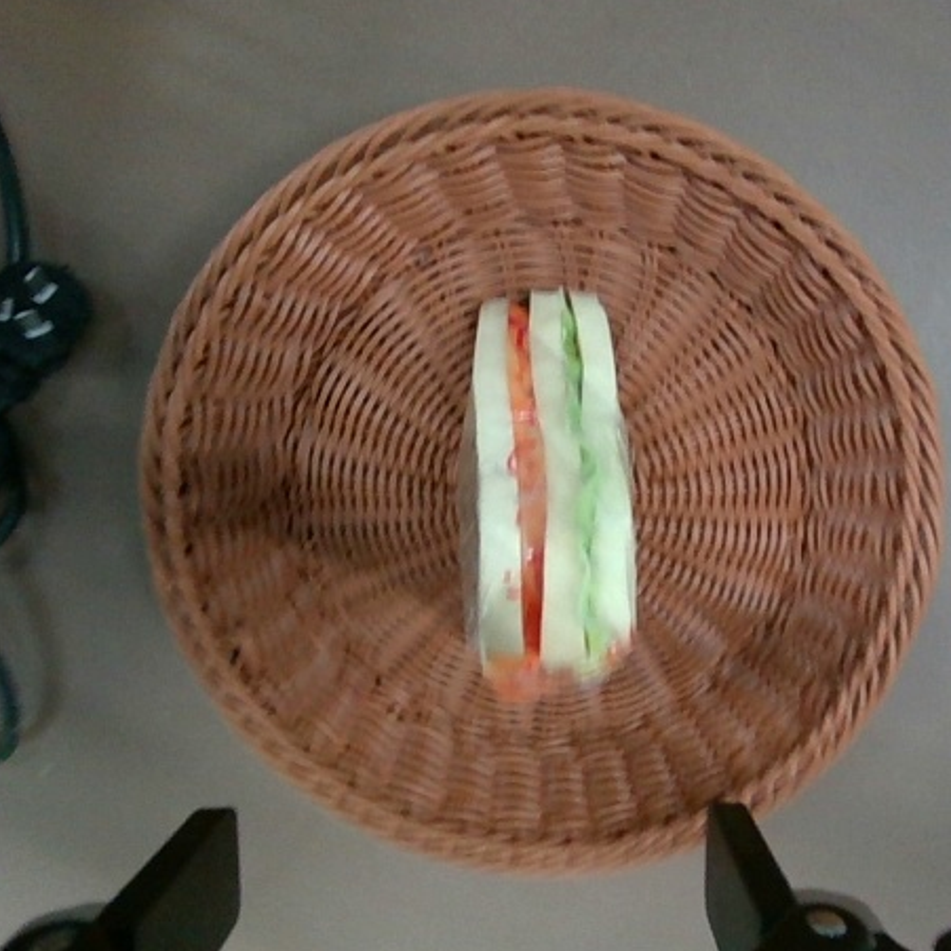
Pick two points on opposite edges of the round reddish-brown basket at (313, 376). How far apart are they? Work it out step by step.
Actual span ≈ 28.8 cm
Edge pixels: (186, 648), (899, 310)
Span in pixels = √((899 - 186)² + (648 - 310)²) = 789 px
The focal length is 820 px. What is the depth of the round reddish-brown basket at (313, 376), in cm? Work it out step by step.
Depth = focal length · actual span / span in pixels = 820 · 28.8 / 789 = 29.9 cm
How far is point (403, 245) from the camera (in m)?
0.317
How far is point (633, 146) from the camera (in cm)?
28.0
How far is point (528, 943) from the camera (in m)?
0.395
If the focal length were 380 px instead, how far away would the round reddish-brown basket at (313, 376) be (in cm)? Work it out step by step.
Depth = focal length · actual span / span in pixels = 380 · 28.8 / 789 = 13.9 cm
